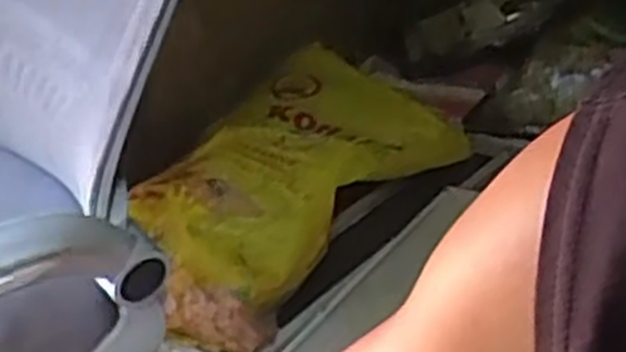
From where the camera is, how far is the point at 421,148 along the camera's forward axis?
1411 mm

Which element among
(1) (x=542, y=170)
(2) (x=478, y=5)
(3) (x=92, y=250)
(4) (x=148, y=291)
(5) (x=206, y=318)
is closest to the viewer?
(1) (x=542, y=170)

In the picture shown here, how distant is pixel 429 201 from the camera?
4.745 feet

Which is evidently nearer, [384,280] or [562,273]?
[562,273]

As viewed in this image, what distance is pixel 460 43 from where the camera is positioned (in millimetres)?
1675

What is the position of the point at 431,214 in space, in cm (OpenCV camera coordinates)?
(18.4, 5.9, 140.9)

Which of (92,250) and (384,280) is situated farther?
(384,280)

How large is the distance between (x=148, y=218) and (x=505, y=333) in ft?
3.288

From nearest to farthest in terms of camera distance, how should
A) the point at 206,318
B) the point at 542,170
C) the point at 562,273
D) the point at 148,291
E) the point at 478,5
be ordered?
the point at 562,273 → the point at 542,170 → the point at 148,291 → the point at 206,318 → the point at 478,5

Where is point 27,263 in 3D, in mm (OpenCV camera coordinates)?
(-229, 70, 722)

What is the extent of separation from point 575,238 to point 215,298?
0.927 metres

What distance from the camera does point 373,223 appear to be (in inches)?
56.98

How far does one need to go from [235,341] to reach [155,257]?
1.061ft

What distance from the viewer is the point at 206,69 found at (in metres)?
1.792

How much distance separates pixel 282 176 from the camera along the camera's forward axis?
4.137ft

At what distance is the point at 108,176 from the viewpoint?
807 millimetres

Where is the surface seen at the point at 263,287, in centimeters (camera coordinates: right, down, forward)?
(-6.5, 14.5, 117.8)

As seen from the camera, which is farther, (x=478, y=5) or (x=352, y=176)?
(x=478, y=5)

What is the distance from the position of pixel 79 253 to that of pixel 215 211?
1.485 feet

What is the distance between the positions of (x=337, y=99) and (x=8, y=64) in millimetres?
608

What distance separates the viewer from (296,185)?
1.243m

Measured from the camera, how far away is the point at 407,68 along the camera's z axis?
1.706m

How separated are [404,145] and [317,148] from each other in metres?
0.150
